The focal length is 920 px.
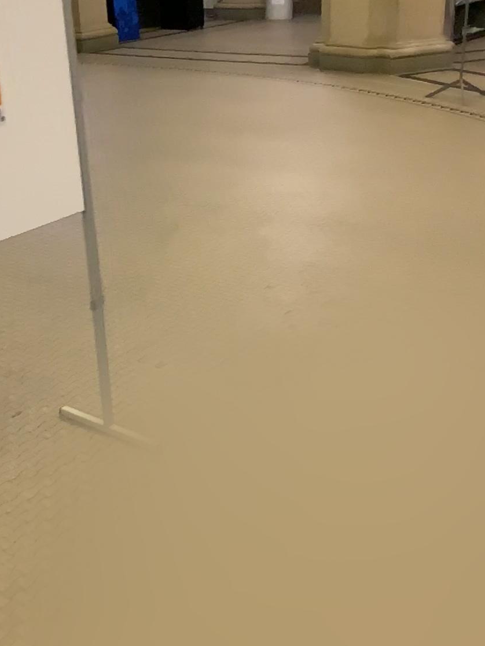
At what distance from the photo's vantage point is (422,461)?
2.72 meters

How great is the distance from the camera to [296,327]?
3.63 meters

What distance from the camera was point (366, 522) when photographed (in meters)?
2.45

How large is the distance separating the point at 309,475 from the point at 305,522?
0.77 ft

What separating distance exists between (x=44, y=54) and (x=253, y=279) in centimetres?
190

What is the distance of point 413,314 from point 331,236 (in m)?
0.99

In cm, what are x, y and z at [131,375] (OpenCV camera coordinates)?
(-40, 19, 327)

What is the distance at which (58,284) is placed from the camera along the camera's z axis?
4161 millimetres

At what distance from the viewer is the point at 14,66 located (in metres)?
2.29

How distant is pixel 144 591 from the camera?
7.20ft

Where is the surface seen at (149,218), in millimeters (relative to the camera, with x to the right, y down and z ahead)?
(-502, -559, 4929)

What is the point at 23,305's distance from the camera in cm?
392

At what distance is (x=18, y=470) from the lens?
2.70 metres

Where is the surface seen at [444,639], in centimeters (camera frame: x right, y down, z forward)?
(44, 69, 204)

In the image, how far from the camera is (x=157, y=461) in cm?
273
